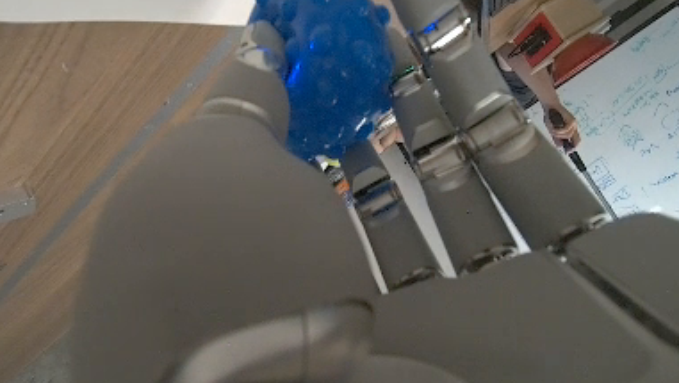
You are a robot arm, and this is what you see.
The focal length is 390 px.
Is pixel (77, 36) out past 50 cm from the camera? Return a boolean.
False
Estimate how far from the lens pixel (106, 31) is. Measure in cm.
23 cm.
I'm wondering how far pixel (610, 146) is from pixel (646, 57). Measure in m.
0.35 m.
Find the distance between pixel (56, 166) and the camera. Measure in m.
0.32 m.
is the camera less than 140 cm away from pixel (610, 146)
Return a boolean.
False
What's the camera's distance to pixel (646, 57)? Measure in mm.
1662 mm.
